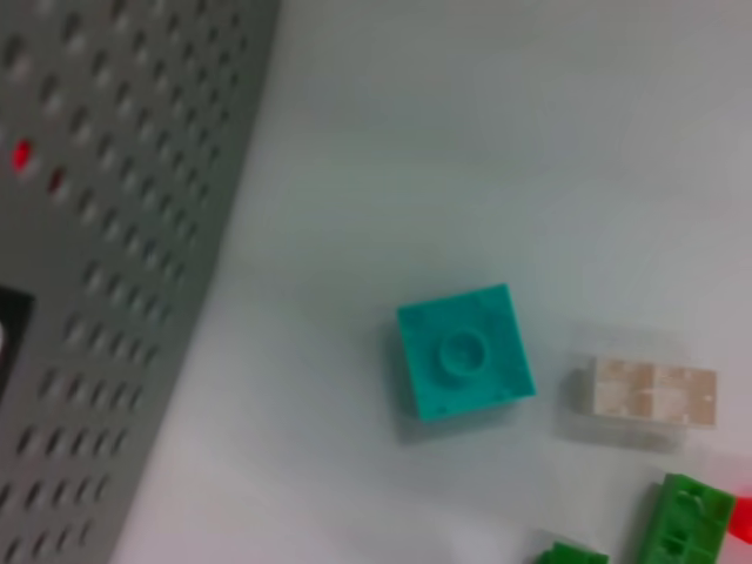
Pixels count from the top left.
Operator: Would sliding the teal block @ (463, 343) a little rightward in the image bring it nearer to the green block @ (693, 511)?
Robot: yes
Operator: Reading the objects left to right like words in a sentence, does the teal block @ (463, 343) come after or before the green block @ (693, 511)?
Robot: before
